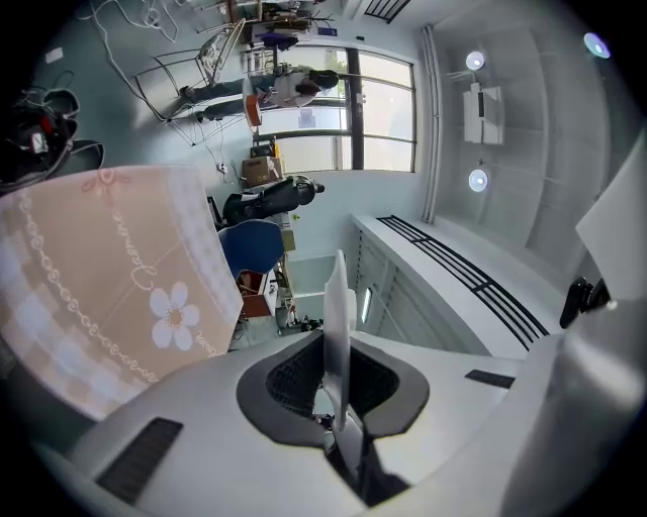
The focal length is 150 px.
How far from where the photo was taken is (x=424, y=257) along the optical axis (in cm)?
196.5

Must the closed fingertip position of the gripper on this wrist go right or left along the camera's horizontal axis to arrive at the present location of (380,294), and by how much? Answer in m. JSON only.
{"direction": "right", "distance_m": 1.081}

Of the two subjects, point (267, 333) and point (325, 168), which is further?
point (325, 168)

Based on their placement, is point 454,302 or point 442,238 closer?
point 454,302

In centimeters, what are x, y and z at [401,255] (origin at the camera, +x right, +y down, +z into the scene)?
(109.3, -2.4, 204.1)

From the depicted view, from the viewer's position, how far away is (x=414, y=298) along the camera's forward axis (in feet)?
6.978

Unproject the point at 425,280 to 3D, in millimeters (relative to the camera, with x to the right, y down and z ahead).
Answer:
(1156, 263, 1574)

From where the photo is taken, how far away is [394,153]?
3486 millimetres

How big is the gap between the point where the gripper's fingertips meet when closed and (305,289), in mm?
4942

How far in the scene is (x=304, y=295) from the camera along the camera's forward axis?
16.390ft

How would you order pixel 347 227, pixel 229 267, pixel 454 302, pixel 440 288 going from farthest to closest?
pixel 347 227 > pixel 440 288 > pixel 454 302 > pixel 229 267

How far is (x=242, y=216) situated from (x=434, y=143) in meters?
4.749

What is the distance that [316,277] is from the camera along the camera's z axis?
4.738m

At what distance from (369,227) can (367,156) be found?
6.754ft

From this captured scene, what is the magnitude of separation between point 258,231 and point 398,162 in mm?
4401

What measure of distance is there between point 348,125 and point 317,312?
5.898m

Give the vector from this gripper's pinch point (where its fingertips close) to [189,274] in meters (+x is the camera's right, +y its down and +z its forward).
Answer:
(-0.380, -0.008, 0.226)

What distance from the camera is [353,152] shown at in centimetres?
331.9

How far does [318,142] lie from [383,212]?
248.5cm

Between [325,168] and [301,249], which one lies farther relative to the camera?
[301,249]

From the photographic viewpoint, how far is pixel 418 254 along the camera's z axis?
6.697ft

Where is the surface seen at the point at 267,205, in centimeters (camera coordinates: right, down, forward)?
(-48.7, -44.1, 119.9)

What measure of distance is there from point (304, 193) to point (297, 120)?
10.091 ft

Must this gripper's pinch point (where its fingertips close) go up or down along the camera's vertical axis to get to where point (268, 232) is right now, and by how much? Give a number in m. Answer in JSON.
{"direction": "up", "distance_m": 0.237}

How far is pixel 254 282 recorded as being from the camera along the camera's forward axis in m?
1.933

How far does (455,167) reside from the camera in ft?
10.567

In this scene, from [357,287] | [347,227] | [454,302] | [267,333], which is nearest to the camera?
[454,302]
